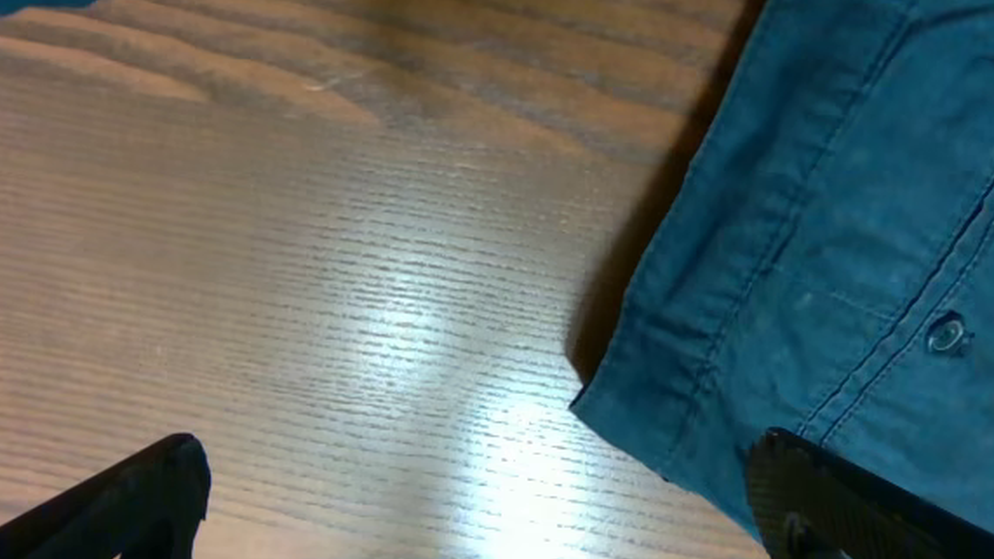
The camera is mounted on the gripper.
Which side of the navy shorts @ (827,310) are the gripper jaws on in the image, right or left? Left.
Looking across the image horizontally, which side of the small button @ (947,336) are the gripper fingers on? Left.
